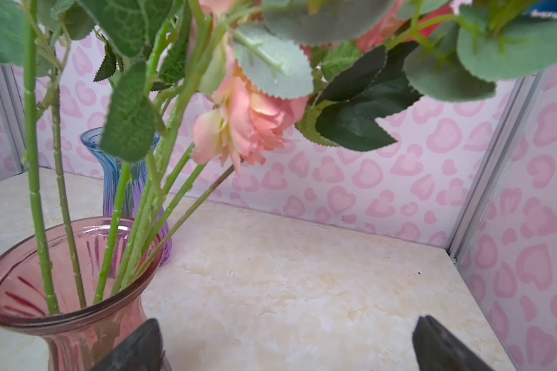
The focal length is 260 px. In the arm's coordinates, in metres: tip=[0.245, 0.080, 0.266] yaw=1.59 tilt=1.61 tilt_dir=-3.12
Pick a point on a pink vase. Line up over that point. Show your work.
Pink vase: pixel (80, 333)
Going straight down, the gripper lands: below the picture
Offset right in the picture ≈ -0.117 m
Offset up in the picture ≈ 0.043 m
Picture right, in the arm's axes = (cos(yaw), sin(yaw)) = (cos(1.59), sin(1.59)) = (-0.019, 1.000)
Picture up, in the arm's axes = (-sin(yaw), cos(yaw)) = (-1.000, -0.019)
Move = offset right · picture right + offset up · picture up = -0.117 · (-0.019, 1.000) + 0.043 · (-1.000, -0.019) = (-0.041, -0.118) m
New position = tip + move = (0.245, 0.080) + (-0.041, -0.118) = (0.204, -0.038) m
Length of the move = √((-0.041)² + (-0.118)²) = 0.125 m
Already lined up (within 0.02 m)? 0.125 ≥ 0.02, so no
